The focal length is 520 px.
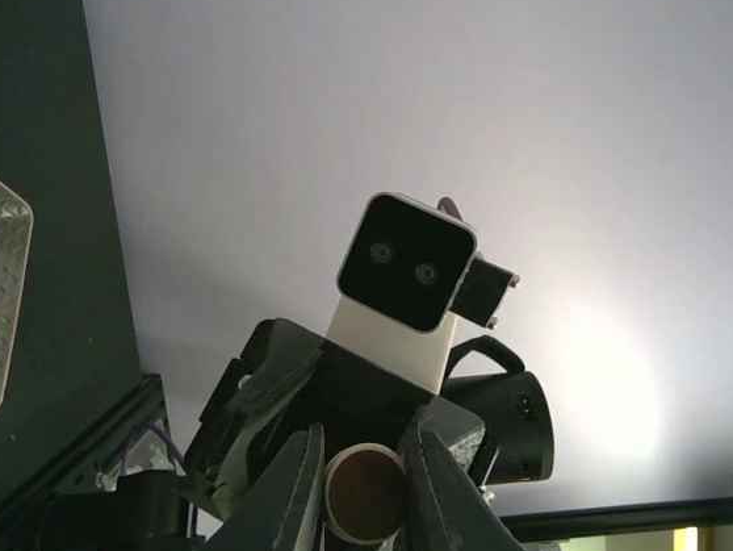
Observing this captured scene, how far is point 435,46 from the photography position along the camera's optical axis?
2.312 ft

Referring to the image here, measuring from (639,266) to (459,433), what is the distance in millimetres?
704

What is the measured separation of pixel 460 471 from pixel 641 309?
0.797 m

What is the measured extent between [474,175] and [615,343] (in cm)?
33.2

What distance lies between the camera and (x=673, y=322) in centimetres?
76.8

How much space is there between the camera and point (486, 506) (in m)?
0.063

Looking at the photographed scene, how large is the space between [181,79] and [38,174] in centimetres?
26.1

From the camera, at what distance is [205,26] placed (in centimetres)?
69.7

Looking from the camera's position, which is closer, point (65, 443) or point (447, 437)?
point (447, 437)

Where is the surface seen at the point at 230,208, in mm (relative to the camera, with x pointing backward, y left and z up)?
(-732, 194, 95)

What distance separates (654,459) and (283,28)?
0.854 meters

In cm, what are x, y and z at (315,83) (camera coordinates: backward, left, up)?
(-71.1, 7.0, 26.5)

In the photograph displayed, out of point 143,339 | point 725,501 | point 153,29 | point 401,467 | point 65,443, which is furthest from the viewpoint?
point 725,501

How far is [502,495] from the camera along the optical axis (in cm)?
80.4

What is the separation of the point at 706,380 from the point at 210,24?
2.929 feet

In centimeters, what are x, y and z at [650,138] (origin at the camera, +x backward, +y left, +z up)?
(-72.4, -40.1, 19.3)

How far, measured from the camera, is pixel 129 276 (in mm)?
741

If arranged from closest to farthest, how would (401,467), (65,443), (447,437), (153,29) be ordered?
(401,467) → (447,437) → (65,443) → (153,29)

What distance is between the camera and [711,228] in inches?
29.33

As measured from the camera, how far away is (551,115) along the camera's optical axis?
0.719m

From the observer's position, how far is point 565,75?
0.710 metres

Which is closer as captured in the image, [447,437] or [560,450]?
[447,437]

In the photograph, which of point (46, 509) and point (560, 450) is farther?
point (560, 450)
